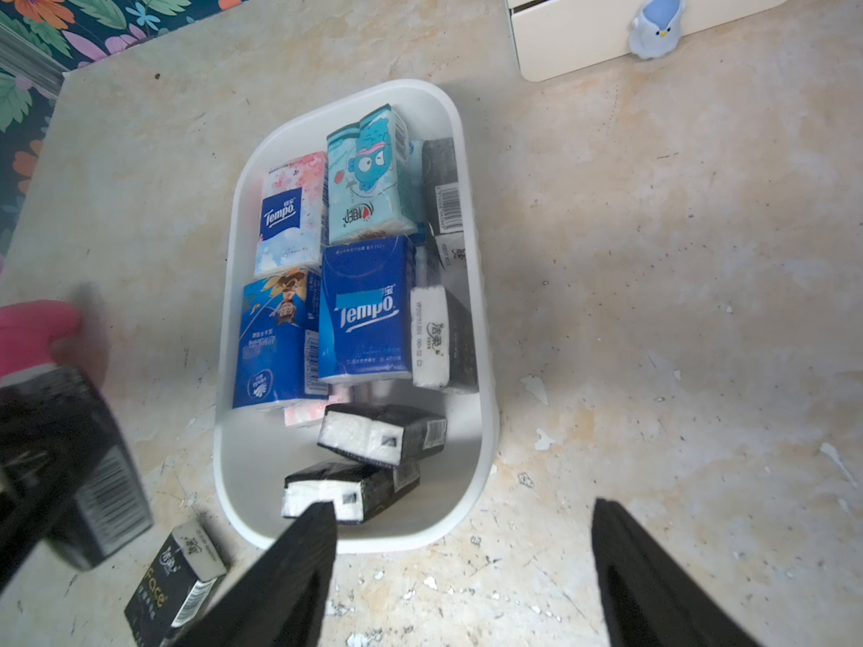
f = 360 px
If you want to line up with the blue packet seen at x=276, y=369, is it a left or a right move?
For the blue packet seen at x=276, y=369, it's left.

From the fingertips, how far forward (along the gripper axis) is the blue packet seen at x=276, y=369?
Roughly 4.1 inches.

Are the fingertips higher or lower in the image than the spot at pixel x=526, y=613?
In the image, the fingertips appear higher than the spot at pixel x=526, y=613.

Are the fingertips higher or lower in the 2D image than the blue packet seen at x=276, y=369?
In the 2D image, the fingertips appear lower than the blue packet seen at x=276, y=369.

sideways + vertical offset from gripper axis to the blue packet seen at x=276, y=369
Move the gripper 3.8 inches left and 1.0 inches down.

